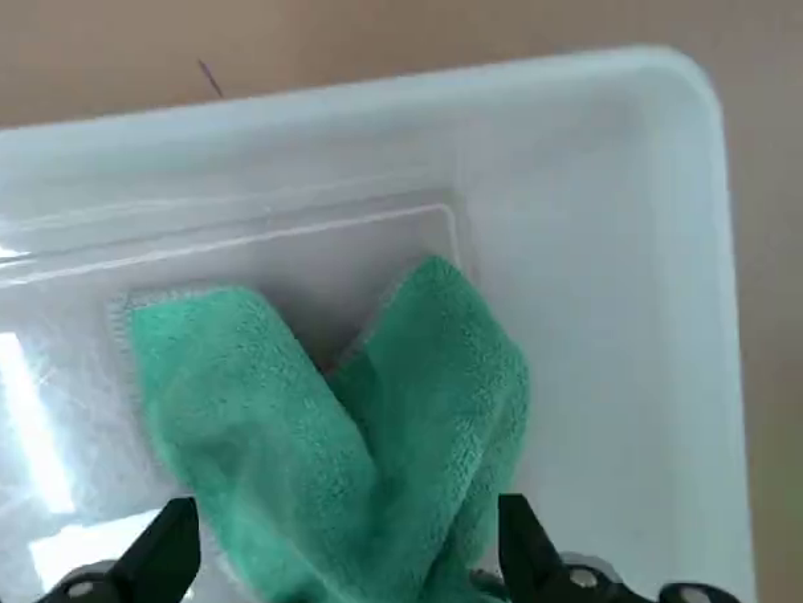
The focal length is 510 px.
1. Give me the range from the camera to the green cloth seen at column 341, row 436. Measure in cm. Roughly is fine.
The depth is 15 cm.
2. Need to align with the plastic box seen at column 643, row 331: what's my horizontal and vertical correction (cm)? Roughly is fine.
Move 12 cm to the right and 4 cm up.
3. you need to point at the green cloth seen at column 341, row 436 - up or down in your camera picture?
Head up to aim at the green cloth seen at column 341, row 436.
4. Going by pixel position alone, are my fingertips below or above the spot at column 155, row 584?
In the 2D image, the fingertips are above the spot at column 155, row 584.
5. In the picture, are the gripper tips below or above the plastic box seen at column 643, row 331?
In the picture, the gripper tips are below the plastic box seen at column 643, row 331.
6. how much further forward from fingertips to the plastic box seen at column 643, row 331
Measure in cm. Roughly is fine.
7 cm or so.
